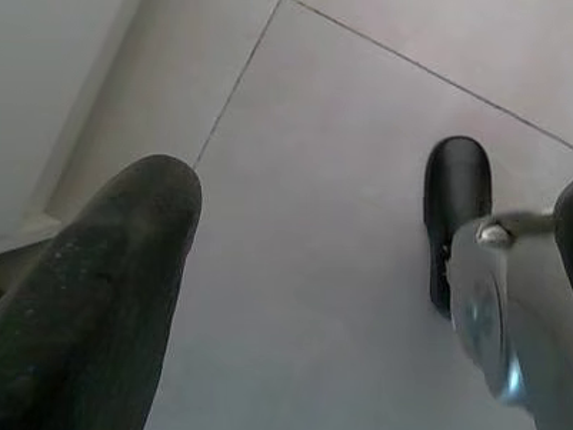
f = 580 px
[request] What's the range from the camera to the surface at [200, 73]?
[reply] 0.642 m
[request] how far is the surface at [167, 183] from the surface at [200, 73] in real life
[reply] 0.573 m
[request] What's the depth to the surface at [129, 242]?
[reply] 0.075 m
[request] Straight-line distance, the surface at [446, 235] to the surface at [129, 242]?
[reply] 0.539 m
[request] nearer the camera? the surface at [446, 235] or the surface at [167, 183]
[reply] The surface at [167, 183]
